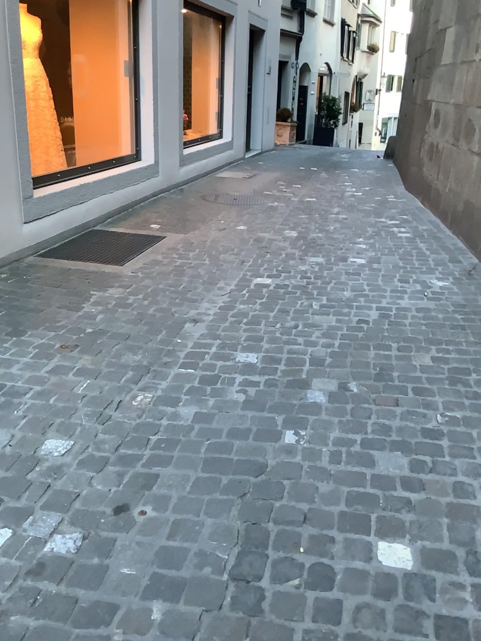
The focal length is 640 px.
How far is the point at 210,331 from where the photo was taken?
3263 mm

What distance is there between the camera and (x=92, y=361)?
290cm

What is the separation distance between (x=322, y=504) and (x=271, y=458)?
0.29 m

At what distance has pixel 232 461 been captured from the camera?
2184mm

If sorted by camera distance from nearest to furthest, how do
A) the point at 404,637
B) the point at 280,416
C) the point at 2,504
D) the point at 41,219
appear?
the point at 404,637 → the point at 2,504 → the point at 280,416 → the point at 41,219

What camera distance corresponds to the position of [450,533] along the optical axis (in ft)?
5.93

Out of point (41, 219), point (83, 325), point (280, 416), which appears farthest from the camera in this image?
point (41, 219)

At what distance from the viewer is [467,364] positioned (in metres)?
2.85

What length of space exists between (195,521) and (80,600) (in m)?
0.39

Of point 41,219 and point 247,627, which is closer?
point 247,627

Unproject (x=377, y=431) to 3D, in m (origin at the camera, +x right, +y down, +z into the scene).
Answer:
(0.50, 0.40, 2.34)

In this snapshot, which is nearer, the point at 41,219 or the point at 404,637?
the point at 404,637

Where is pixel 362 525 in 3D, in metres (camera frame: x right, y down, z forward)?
(0.35, 0.58, 1.86)

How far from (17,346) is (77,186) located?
227 centimetres

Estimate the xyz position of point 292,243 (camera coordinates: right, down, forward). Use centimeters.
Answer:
(40, -59, 493)

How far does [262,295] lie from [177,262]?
2.90 feet

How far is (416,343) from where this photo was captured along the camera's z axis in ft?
10.1

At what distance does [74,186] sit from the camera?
491cm

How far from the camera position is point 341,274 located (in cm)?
418

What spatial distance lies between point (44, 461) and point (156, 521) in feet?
1.67

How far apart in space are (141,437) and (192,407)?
0.92 feet

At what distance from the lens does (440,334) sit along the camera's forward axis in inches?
125

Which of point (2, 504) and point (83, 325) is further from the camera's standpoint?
point (83, 325)
